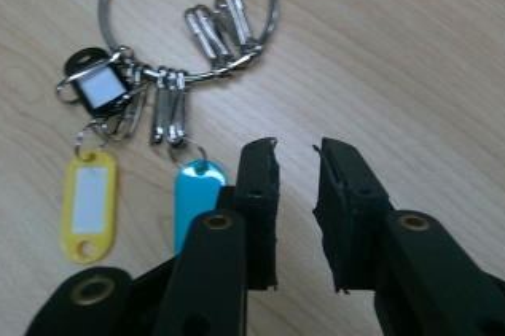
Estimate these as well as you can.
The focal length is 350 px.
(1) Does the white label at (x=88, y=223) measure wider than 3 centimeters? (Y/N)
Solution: N
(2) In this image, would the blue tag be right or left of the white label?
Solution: right
